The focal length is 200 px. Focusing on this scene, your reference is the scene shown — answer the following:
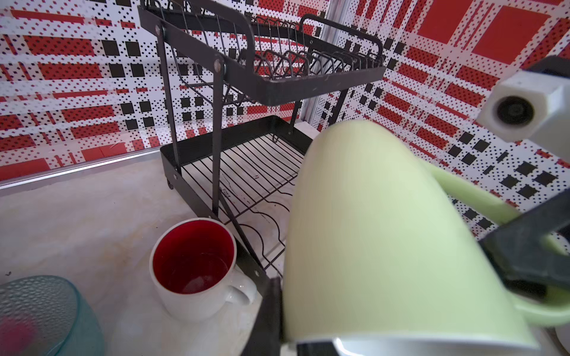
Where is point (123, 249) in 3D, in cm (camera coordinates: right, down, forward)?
(-22.7, 9.5, 27.4)

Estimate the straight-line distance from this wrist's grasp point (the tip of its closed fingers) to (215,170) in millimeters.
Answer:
164

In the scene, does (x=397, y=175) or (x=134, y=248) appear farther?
(x=134, y=248)

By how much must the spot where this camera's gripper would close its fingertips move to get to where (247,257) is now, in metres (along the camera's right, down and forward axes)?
(-0.050, 0.042, 0.147)

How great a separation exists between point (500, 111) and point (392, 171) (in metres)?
0.126

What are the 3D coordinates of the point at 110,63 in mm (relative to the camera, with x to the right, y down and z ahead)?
(-300, -177, 336)

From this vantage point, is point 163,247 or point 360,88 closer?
point 163,247

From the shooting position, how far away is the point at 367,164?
87 mm

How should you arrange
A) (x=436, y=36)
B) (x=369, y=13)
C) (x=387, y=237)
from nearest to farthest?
1. (x=387, y=237)
2. (x=436, y=36)
3. (x=369, y=13)

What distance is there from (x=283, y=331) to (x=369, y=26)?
65.1cm

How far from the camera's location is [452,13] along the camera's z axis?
40.3 centimetres

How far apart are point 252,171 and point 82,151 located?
0.323m

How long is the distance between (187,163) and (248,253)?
23.6cm

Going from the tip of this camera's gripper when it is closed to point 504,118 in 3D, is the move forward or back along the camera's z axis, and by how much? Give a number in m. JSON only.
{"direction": "forward", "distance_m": 0.044}

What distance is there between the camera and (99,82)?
0.341 metres

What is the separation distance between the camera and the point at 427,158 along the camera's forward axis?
516mm

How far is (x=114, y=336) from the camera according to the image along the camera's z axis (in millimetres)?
212

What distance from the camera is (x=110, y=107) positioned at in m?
0.371

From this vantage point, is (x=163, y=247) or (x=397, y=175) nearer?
(x=397, y=175)

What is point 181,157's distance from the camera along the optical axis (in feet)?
1.202

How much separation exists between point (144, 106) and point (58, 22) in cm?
15.1

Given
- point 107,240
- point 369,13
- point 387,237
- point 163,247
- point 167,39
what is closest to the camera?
point 387,237

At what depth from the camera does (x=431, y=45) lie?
44.2 cm

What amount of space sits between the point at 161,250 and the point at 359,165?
0.744 ft

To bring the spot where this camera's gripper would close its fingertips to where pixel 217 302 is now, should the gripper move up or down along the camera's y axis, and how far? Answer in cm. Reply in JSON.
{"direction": "down", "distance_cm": 8.3}

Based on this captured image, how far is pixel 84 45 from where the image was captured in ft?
0.995

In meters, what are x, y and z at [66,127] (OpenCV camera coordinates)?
(-0.384, -0.080, 0.346)
